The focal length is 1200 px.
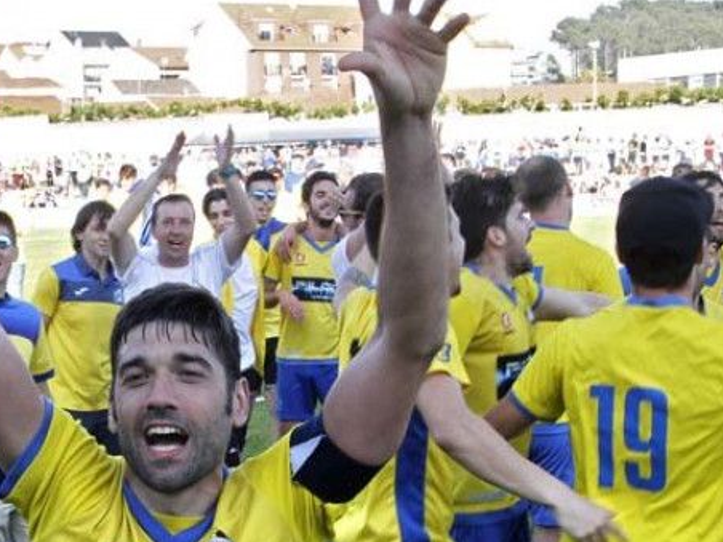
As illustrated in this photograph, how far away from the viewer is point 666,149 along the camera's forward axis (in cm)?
5209

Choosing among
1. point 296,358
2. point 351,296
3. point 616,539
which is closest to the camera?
point 616,539

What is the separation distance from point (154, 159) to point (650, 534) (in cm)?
5452

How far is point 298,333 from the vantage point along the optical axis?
384 inches

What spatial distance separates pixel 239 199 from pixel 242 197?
28 millimetres

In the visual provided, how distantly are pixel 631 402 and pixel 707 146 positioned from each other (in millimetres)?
47790

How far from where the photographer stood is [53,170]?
53419mm

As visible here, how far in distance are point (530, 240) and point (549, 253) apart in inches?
5.2

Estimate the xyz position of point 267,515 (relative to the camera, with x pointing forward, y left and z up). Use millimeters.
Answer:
(2461, 193, -506)

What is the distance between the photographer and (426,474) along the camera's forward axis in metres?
4.37

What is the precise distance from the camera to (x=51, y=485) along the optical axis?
7.95 feet

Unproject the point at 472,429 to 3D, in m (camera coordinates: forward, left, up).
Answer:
(3.86, -0.35, -0.50)

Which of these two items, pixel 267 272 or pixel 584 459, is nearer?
pixel 584 459

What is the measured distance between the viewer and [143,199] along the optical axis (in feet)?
28.7

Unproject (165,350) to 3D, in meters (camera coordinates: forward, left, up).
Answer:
(2.40, 0.40, -0.16)

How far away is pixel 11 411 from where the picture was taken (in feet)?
7.77

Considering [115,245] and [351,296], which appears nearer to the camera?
[351,296]

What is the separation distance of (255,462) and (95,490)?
0.34m

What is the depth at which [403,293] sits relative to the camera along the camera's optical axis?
7.46 ft

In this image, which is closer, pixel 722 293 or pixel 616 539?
pixel 616 539

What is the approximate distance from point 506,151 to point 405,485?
5279 centimetres

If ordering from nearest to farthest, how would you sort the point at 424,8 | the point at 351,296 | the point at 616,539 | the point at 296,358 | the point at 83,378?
the point at 424,8 < the point at 616,539 < the point at 351,296 < the point at 83,378 < the point at 296,358

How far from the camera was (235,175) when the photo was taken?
30.3ft
